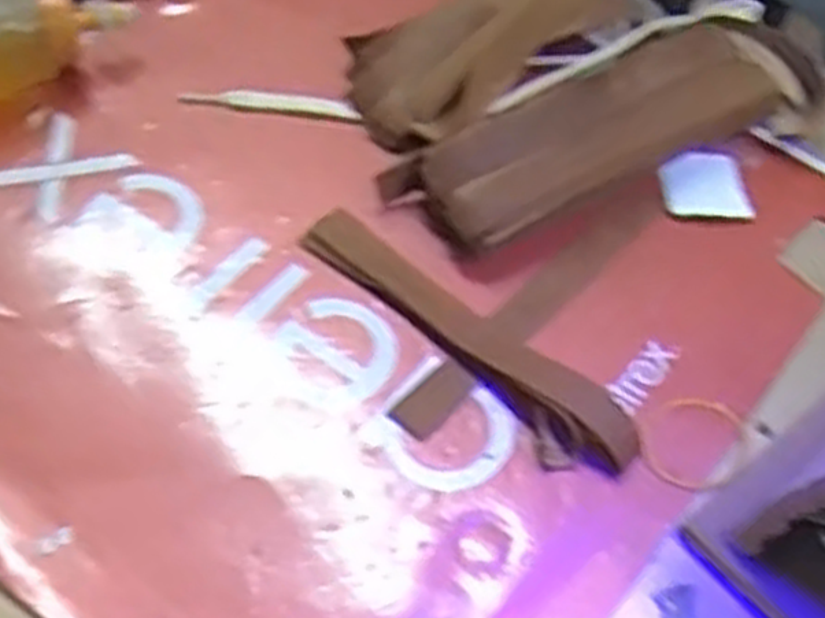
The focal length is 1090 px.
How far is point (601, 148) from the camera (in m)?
0.502
